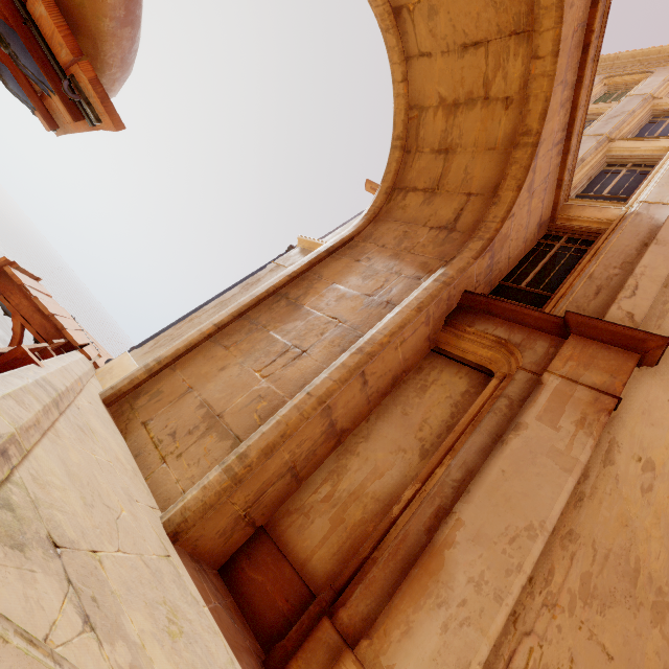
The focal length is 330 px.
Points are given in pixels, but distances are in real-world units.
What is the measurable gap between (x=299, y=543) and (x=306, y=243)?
5650mm

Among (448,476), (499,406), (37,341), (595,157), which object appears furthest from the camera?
(595,157)

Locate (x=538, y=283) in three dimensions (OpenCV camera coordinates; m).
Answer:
(3.50, -0.87, 5.72)

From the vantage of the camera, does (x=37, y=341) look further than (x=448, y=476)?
Yes

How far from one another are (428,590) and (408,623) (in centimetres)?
26

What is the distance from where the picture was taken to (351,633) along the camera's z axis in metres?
2.57

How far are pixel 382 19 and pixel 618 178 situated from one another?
640 cm

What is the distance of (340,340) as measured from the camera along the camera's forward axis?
175 inches

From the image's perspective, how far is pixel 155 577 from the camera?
6.96 ft

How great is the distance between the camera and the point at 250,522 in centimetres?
351

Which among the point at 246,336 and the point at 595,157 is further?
the point at 595,157

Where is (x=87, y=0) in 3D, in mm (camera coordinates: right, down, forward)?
(-1132, -1529, 1531)

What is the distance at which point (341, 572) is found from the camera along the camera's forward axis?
3191 mm

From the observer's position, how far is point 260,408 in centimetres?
388

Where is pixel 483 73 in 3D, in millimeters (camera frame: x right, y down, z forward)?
(2308, -4042, 5184)

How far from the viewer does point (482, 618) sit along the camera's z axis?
238cm

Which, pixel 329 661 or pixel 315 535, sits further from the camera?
pixel 315 535

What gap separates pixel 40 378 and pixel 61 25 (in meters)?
2.46

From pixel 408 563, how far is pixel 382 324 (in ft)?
8.31

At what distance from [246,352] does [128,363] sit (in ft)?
7.56

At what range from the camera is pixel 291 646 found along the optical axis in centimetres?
268

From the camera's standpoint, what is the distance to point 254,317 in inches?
210

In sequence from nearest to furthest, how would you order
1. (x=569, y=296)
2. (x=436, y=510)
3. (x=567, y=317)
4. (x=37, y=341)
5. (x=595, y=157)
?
(x=436, y=510) → (x=567, y=317) → (x=569, y=296) → (x=37, y=341) → (x=595, y=157)
